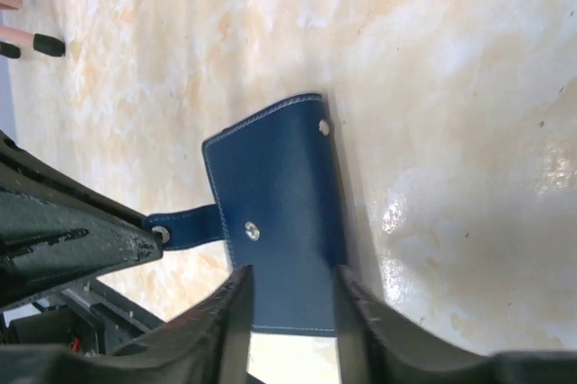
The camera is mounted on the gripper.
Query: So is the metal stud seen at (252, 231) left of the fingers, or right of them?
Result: Left.
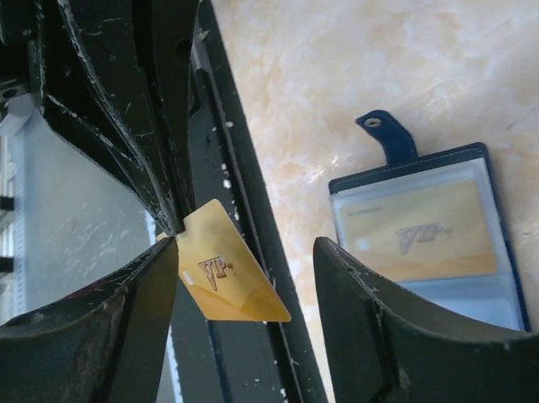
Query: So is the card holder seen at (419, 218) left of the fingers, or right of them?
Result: Right.
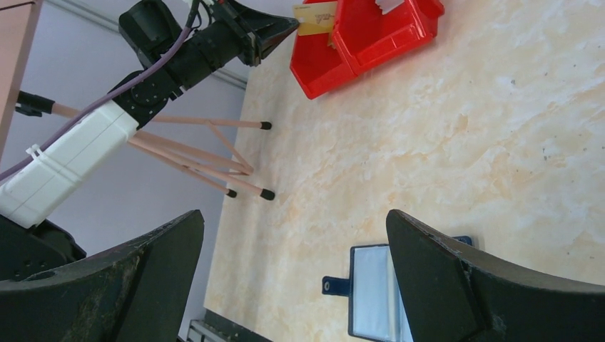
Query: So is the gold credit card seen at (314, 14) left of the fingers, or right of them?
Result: Right.
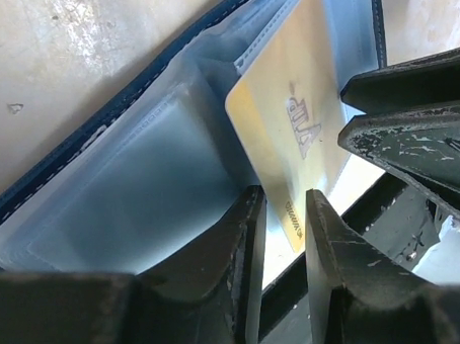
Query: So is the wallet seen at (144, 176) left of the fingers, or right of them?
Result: Left.
